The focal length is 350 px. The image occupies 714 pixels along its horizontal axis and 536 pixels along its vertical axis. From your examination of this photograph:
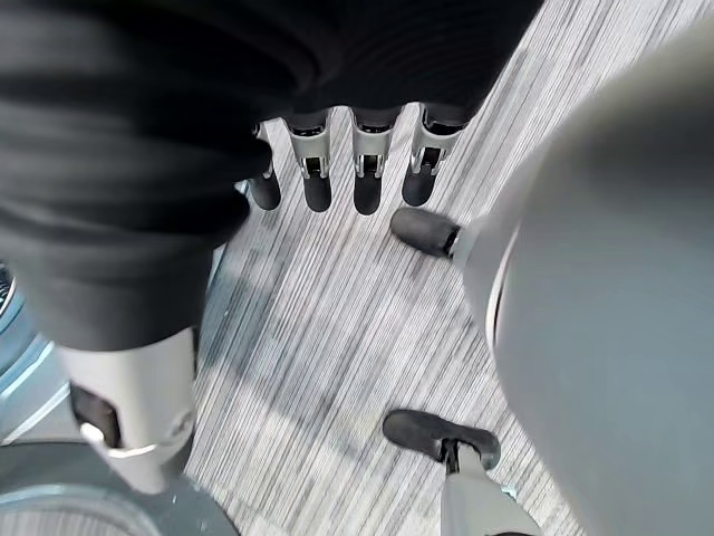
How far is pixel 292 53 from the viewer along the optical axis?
0.056 meters

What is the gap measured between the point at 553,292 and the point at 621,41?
661 mm

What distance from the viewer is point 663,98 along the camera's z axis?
0.426ft

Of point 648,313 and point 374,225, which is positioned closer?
point 648,313

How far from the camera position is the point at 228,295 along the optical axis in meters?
0.642

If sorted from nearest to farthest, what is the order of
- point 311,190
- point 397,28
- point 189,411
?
1. point 397,28
2. point 189,411
3. point 311,190

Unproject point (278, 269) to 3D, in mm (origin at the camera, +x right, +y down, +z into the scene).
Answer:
(-111, -27, 626)

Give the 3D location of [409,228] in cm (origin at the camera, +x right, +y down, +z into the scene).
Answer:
(11.1, -9.0, 55.9)

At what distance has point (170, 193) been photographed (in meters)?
0.049

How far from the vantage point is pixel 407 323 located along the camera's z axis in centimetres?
60.7

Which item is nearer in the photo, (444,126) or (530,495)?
(444,126)

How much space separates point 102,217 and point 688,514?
0.154m

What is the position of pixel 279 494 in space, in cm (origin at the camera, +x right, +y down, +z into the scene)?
(-11.5, 39.6, 66.7)

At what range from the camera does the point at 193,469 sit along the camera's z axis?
686 millimetres

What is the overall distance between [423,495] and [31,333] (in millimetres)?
635

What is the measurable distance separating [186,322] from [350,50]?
0.060 m

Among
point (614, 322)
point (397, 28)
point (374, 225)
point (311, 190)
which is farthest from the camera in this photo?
point (374, 225)

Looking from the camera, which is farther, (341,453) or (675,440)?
(341,453)

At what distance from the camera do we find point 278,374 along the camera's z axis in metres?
0.645

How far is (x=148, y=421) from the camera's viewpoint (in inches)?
3.24

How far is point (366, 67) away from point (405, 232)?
499 mm

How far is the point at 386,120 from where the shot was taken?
0.383 ft

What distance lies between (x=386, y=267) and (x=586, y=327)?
479mm
